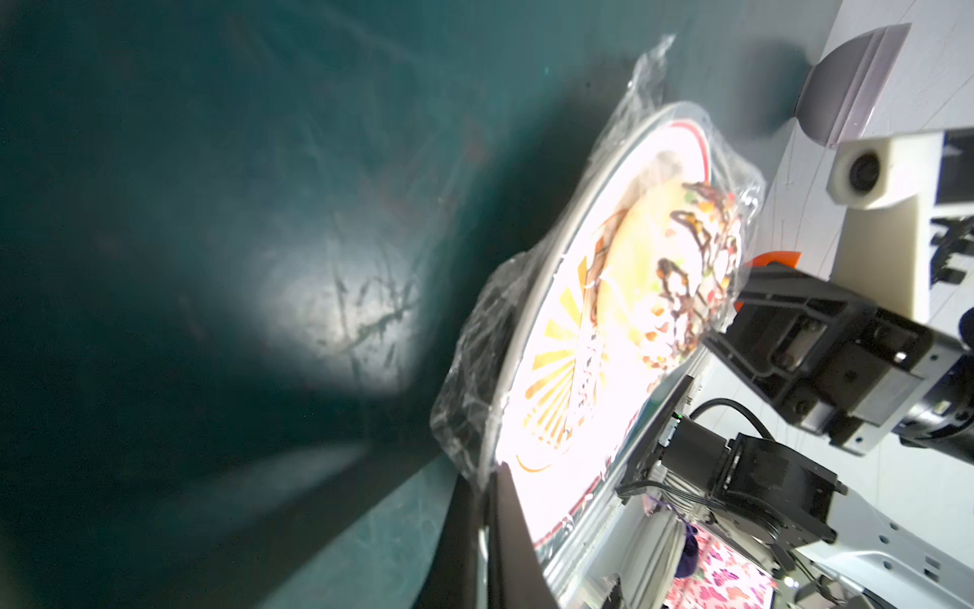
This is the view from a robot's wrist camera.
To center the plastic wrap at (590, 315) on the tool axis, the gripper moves 4 cm right and 3 cm up.
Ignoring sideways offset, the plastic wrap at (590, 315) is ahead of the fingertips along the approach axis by 4 cm.
